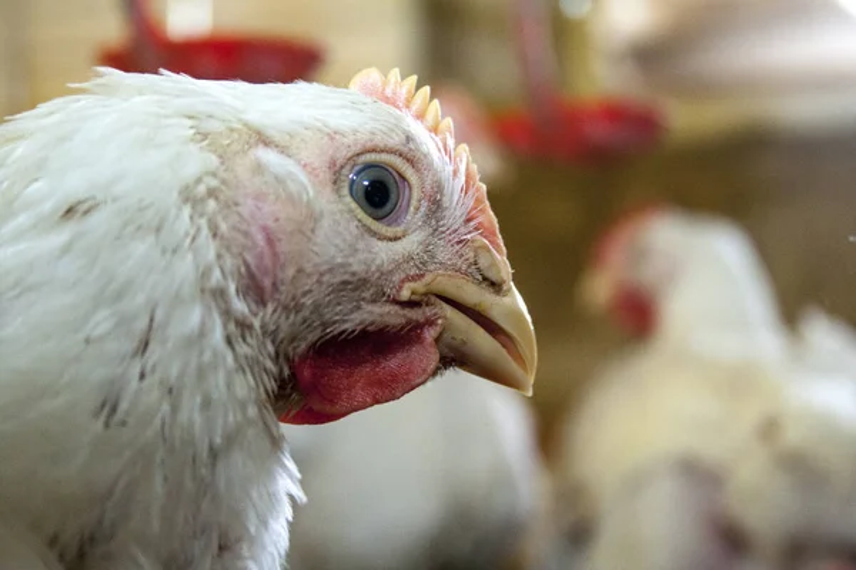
Operator: Looking at this photo, is the point at x=775, y=117 or the point at x=621, y=482 farther from where the picture was taken?
A. the point at x=775, y=117 B. the point at x=621, y=482
Robot: A. the point at x=775, y=117
Operator: Tell me the distance from the viewpoint to the red plastic feeder at x=582, y=131.
A. 155 cm B. 276 cm
Robot: B. 276 cm
Operator: Determine whether the point at x=284, y=174 is located at a distance greater than 170 cm from the camera.
A. Yes B. No
Robot: B. No
Operator: Guess how far the point at x=119, y=245 is from the lens.
A. 123 cm B. 20 cm C. 67 cm D. 37 cm
Robot: A. 123 cm
Operator: Between the point at x=119, y=245 and the red plastic feeder at x=582, y=131, what's the distance?
A. 165 cm B. 88 cm C. 25 cm D. 46 cm
Robot: A. 165 cm
Operator: Compute the norm of the vector from the point at x=621, y=482 to the point at x=775, y=117.
A. 33 cm B. 124 cm C. 79 cm D. 51 cm
Robot: B. 124 cm
